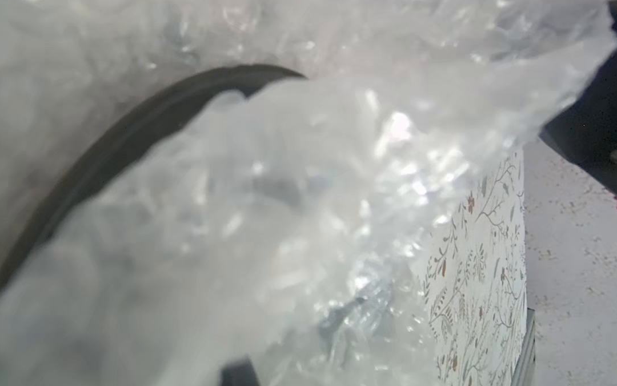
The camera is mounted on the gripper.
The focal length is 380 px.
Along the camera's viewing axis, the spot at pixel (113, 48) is 7cm out.
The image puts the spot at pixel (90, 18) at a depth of 6cm.
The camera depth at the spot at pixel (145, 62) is 8cm.
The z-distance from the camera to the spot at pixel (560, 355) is 69cm.
